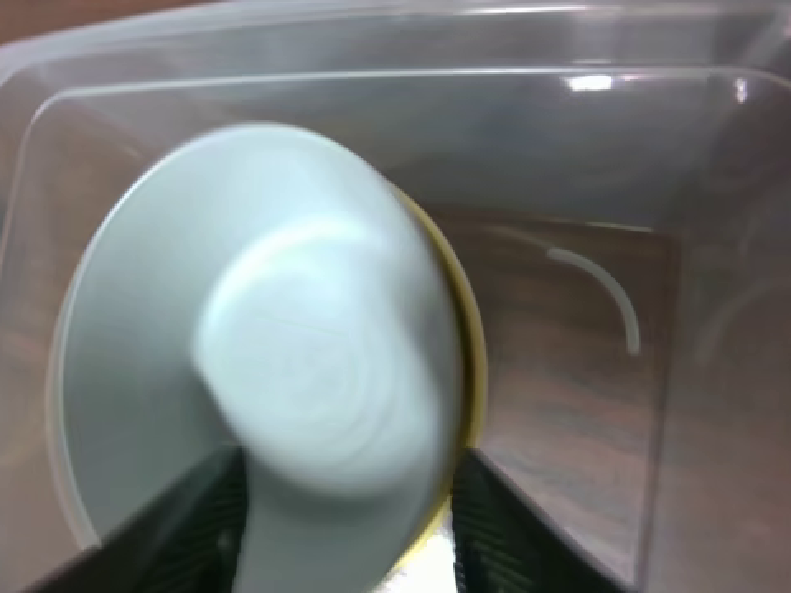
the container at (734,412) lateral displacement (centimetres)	right by 10.7
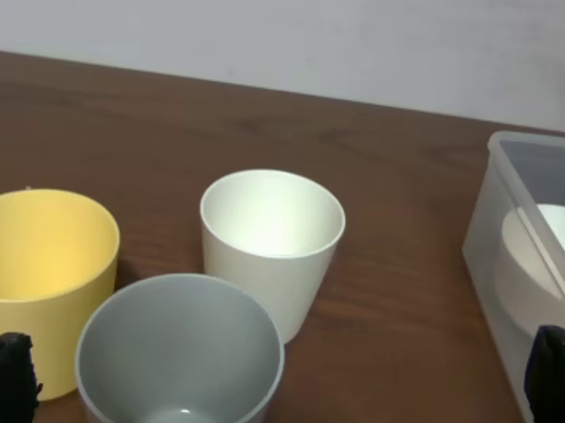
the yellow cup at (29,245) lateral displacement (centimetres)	left by 12.7
